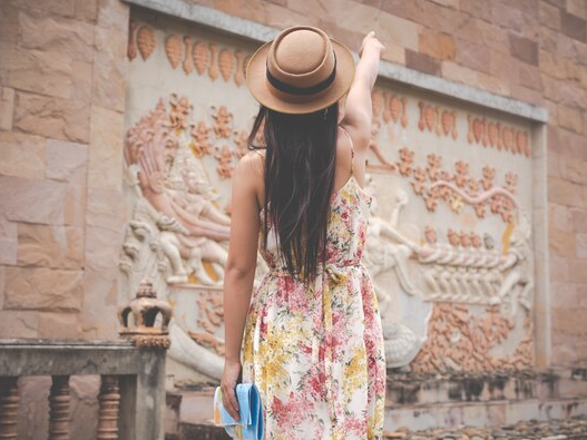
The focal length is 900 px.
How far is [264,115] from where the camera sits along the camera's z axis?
265 cm

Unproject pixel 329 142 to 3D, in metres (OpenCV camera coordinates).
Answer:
(0.10, -0.22, 2.58)

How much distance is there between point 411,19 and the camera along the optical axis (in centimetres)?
816

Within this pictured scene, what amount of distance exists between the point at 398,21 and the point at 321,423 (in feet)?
19.8

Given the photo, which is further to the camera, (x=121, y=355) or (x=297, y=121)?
(x=121, y=355)

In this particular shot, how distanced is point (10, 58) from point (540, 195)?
19.4 ft

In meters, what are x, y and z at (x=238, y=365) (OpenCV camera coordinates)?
(-0.16, 0.42, 2.56)

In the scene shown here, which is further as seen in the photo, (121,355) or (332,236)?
(121,355)

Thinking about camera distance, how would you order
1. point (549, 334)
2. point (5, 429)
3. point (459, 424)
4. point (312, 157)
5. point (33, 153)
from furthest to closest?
point (549, 334), point (459, 424), point (33, 153), point (5, 429), point (312, 157)

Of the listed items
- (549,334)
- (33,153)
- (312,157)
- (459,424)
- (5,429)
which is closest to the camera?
(312,157)

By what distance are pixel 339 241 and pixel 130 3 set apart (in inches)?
155

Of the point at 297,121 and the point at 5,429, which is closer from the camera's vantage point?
the point at 297,121

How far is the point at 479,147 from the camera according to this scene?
29.3 ft

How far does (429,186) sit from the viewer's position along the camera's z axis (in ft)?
27.4

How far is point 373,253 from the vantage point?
768 centimetres

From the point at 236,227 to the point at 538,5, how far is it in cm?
788

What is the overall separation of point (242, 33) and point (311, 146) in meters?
4.34

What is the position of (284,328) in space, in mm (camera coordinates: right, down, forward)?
(-25, 308, 2552)

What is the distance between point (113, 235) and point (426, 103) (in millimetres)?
3775

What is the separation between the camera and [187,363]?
6152mm

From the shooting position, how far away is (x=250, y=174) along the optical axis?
2550mm

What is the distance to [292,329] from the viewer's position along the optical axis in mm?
2546

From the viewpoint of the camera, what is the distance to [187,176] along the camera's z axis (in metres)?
6.35
